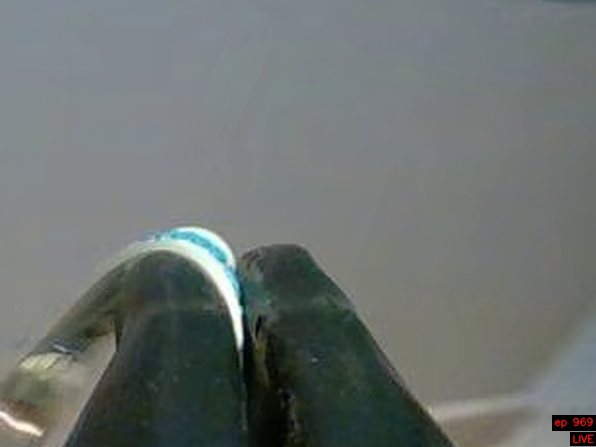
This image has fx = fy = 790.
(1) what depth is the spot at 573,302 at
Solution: 88.4 centimeters.
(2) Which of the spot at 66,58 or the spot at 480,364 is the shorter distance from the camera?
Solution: The spot at 66,58.
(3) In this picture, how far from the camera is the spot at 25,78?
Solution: 43.8 centimeters.
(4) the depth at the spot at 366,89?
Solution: 53.9 centimeters.
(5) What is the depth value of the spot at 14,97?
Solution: 44.4 centimeters.
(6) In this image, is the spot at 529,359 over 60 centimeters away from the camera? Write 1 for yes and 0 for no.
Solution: 1
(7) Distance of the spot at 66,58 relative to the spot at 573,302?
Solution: 63.8 centimeters.
